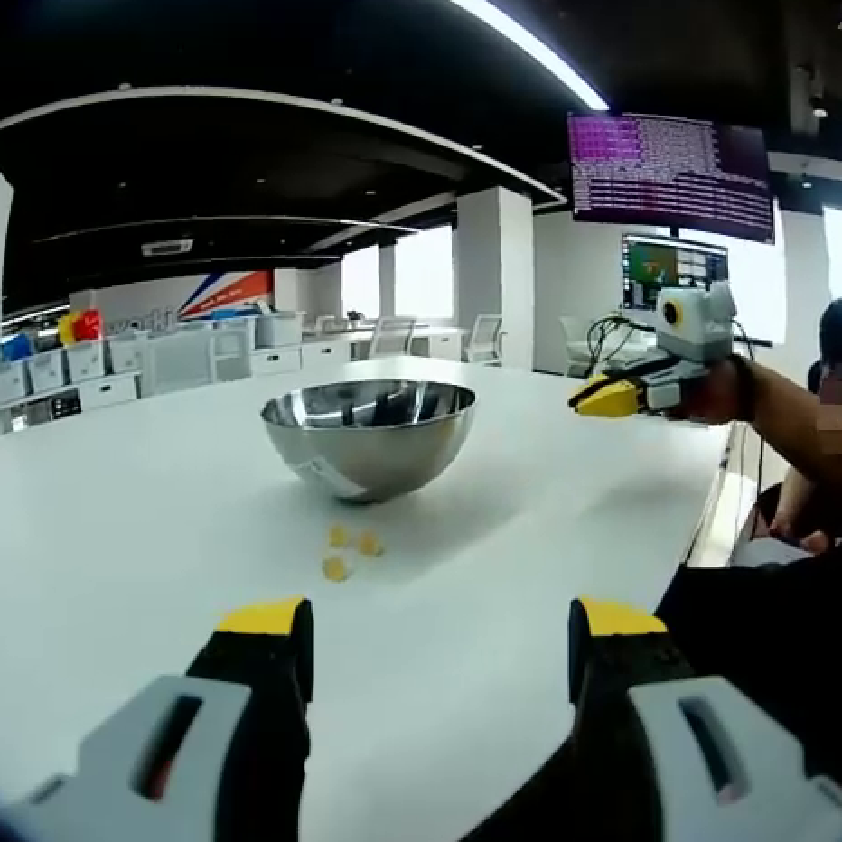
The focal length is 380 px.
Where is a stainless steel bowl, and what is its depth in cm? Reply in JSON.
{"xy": [360, 439], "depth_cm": 26.6}
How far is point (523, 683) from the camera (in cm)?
15.3
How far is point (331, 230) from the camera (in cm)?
555.1
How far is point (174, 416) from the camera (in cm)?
66.1
